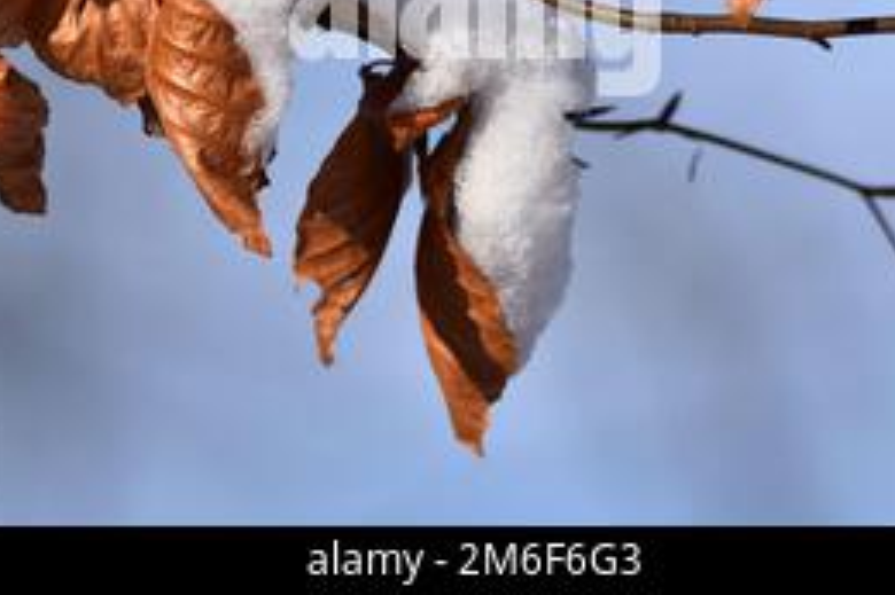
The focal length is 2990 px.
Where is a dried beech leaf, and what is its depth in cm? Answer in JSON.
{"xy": [459, 300], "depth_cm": 56.9}
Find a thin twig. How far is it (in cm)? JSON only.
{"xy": [790, 166], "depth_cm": 55.4}
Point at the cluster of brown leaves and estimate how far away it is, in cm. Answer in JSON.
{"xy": [173, 91], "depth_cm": 55.2}
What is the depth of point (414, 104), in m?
0.573
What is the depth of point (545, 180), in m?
0.573
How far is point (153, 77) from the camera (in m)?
0.555
